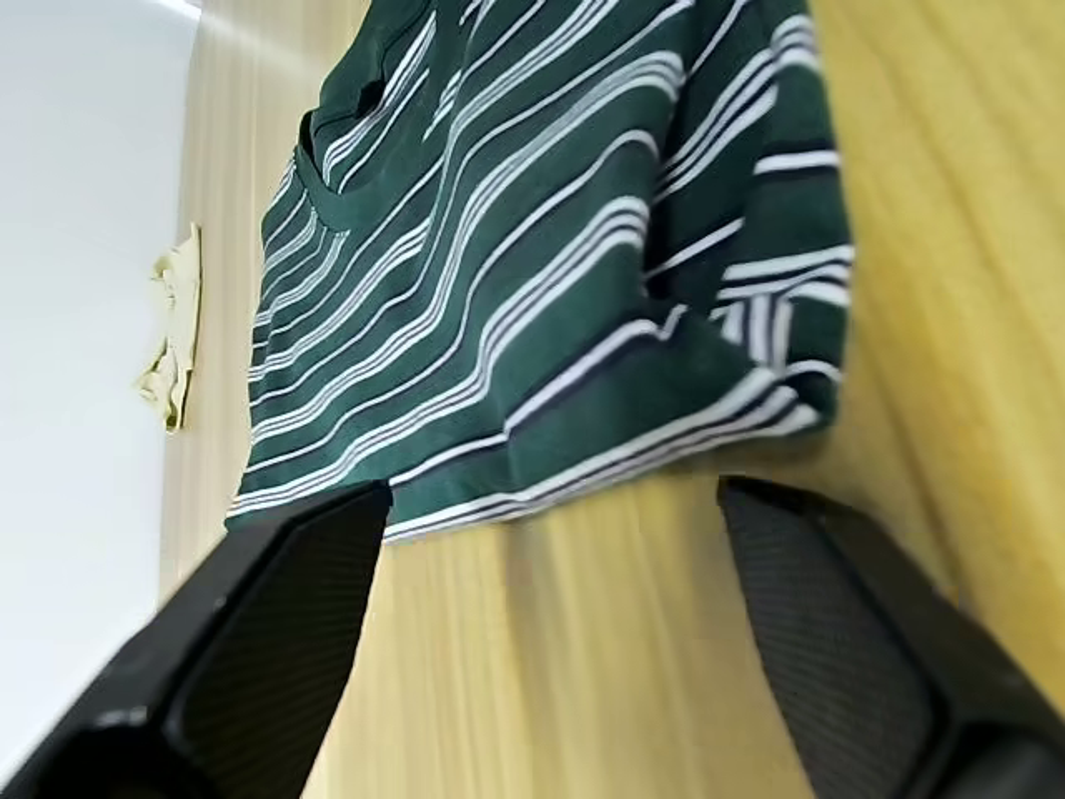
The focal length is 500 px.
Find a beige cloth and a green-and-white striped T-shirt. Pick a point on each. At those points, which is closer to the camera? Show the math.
Beige cloth: pixel (175, 273), depth ≈ 52.6 cm
Green-and-white striped T-shirt: pixel (556, 240), depth ≈ 11.8 cm
Comparison: 11.8 < 52.6
Answer: green-and-white striped T-shirt
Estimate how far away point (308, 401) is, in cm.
25.1
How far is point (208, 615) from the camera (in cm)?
6.0
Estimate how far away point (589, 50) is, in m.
0.126
